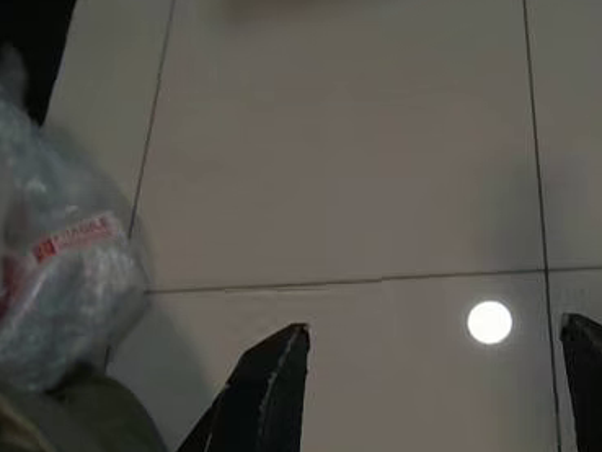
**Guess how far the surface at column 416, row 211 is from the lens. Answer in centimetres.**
83.7

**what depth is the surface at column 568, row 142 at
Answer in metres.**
0.812

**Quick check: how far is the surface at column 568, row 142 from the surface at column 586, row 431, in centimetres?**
78.1

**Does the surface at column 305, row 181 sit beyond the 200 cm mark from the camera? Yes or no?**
no

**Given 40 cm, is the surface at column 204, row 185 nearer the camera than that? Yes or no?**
no

